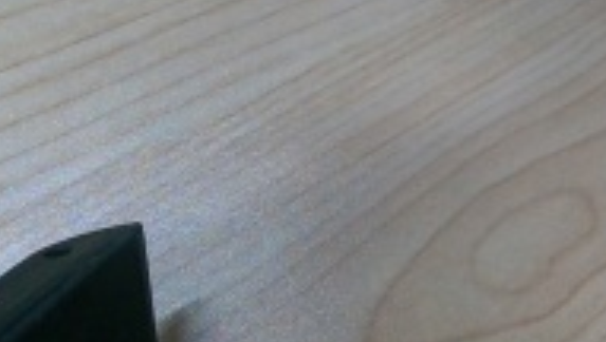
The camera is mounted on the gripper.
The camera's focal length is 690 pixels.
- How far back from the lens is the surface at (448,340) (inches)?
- 3.9 in
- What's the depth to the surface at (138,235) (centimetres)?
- 8.4 cm
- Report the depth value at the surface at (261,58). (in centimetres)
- 12.5 cm
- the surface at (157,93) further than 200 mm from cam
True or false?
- false
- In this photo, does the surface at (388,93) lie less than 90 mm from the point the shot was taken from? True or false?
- false
